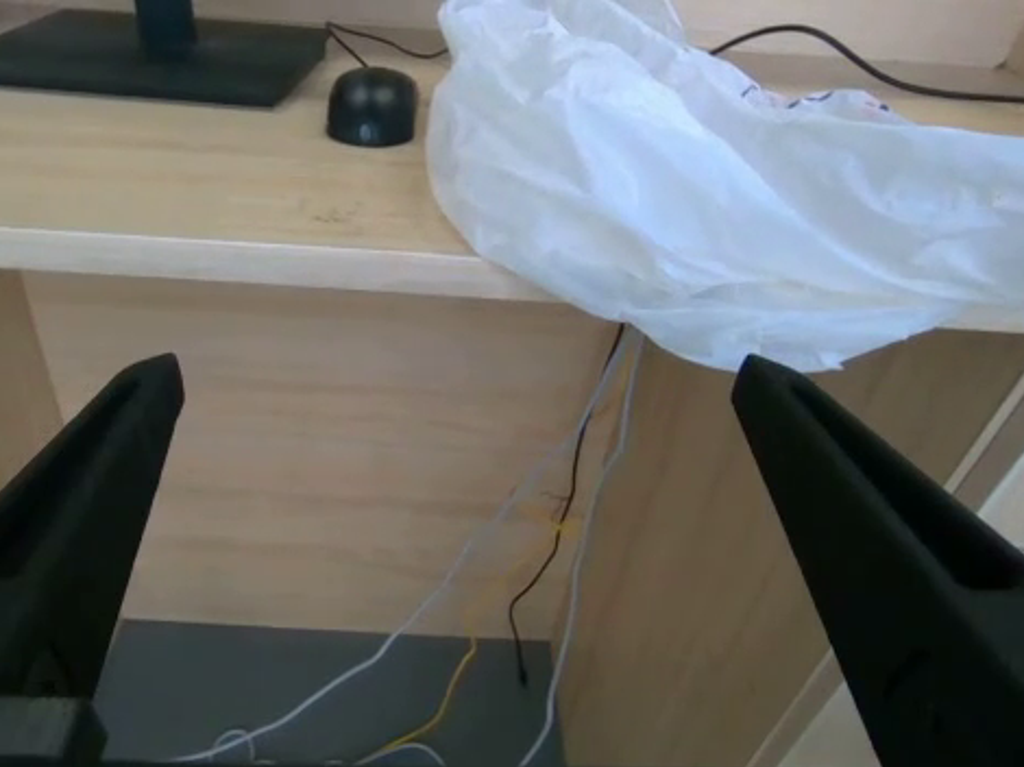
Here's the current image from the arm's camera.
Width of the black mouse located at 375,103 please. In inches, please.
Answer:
about 1.9 inches
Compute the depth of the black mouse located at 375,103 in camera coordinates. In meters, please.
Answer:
about 0.395 meters
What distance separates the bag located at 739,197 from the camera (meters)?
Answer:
about 0.224 meters
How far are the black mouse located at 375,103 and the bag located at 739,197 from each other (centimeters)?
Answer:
about 23.6 centimeters
